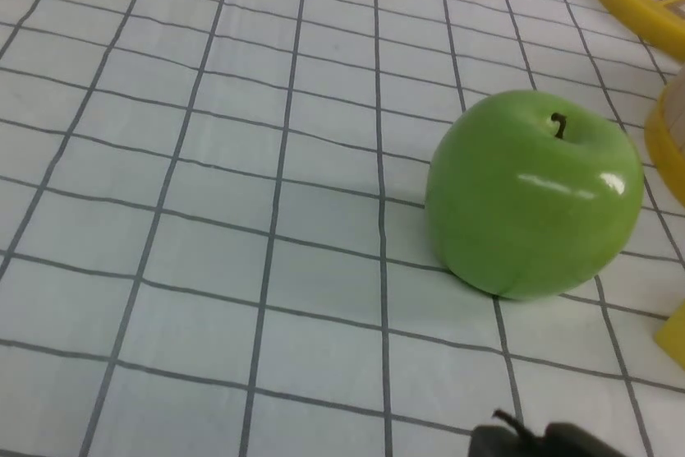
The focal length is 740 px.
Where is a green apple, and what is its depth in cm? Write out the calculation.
Position in the image: (534, 181)
Edge pixels: (436, 151), (624, 245)
Size in pixels = √((624 - 436)² + (245 - 151)²) = 210 px
Physical size ≈ 7.6 cm
Distance from the camera = focal length · physical size / size in pixels = 740 · 7.6 / 210 = 26.8 cm
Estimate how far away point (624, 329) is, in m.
0.305
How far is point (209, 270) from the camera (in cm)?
28.4
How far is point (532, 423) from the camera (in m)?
0.262
